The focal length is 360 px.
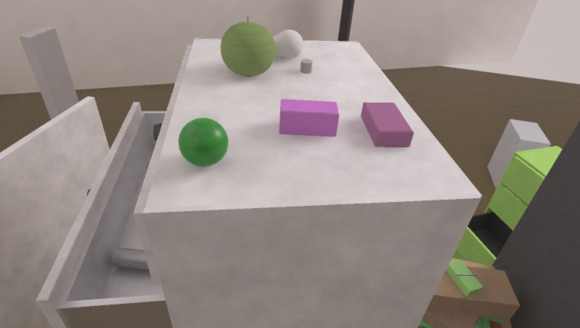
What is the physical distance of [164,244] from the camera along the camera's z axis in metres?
0.34

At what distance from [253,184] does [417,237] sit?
17.9cm

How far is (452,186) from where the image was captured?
362 mm

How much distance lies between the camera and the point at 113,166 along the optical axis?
0.57 meters

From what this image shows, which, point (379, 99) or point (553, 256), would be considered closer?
point (379, 99)

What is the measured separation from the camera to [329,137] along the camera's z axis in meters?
0.42

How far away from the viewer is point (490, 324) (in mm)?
856

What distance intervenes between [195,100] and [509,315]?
2.702 feet

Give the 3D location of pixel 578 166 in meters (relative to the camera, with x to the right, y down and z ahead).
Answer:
(0.591, 0.005, 0.734)

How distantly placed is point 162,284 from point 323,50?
0.48 meters

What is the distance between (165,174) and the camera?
0.35 metres

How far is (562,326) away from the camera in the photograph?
0.70m

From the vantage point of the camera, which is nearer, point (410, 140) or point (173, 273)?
point (173, 273)

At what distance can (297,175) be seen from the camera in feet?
1.19

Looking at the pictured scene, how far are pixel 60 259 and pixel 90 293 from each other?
2.78 inches

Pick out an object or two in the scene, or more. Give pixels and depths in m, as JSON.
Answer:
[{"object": "ball", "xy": [203, 142], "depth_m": 0.335}, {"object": "block", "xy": [308, 118], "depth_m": 0.409}, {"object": "cap", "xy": [306, 66], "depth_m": 0.564}, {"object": "box", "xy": [464, 281], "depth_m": 0.807}]

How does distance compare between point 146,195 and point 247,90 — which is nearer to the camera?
point 146,195

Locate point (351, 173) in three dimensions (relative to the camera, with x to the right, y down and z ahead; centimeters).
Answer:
(6.3, 1.0, 37.1)
